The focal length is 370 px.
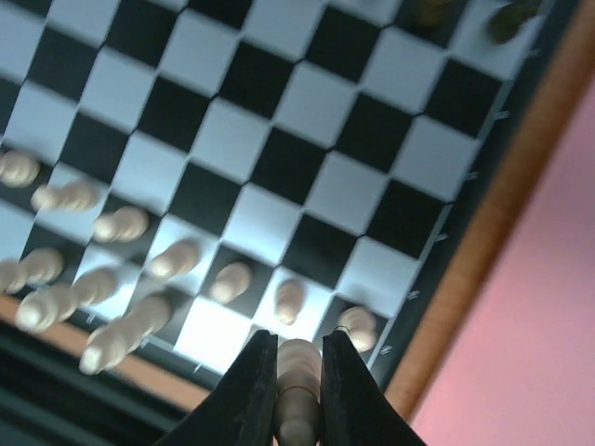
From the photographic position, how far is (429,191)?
0.177 meters

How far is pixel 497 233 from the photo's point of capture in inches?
7.54

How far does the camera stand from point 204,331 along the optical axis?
0.619 feet

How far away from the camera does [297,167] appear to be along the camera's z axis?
0.180 m

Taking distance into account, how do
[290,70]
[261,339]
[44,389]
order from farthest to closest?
[44,389] → [290,70] → [261,339]

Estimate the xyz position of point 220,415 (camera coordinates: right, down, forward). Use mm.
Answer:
(-11, 28, 53)

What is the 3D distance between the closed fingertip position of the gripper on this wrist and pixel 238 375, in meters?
0.033

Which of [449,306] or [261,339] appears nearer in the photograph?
[261,339]

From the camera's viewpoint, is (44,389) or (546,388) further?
(44,389)

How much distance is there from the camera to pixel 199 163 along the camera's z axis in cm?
18.2

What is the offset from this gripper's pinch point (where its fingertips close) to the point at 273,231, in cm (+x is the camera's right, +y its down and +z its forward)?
(-1.3, -2.9, 8.7)

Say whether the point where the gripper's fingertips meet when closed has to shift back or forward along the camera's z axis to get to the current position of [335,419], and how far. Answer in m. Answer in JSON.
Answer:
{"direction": "back", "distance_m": 0.036}

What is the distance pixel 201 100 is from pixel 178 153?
0.028 m

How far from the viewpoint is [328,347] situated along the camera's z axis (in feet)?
0.255

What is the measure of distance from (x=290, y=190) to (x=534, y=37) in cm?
13.6

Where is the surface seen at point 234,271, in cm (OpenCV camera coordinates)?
(-3.0, 2.4, 17.4)

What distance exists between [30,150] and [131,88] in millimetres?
63

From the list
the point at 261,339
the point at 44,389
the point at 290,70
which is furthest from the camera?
the point at 44,389

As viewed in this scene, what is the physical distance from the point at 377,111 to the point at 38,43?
174 millimetres

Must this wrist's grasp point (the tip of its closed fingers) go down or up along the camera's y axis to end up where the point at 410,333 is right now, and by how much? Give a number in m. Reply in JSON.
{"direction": "down", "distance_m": 0.022}

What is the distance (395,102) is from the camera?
0.175 metres

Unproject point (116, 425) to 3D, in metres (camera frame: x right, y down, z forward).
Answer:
(-0.109, 0.122, 0.217)

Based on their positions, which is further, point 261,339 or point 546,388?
point 546,388

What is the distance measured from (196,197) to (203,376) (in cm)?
9.5

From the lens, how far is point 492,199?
0.625 feet

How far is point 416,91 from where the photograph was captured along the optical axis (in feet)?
0.571

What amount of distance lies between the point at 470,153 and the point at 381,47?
67 millimetres
